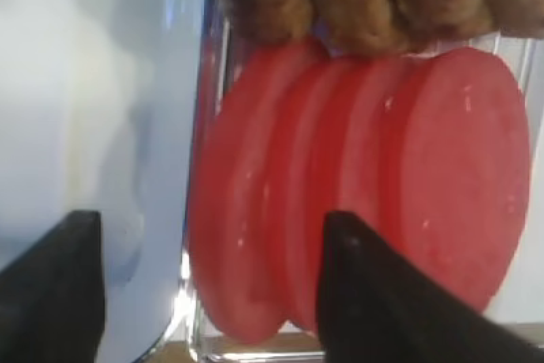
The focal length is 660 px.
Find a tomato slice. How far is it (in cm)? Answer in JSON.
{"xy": [226, 244], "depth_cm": 14.7}
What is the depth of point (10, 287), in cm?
8.8
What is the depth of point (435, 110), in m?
0.179
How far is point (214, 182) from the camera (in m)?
0.145
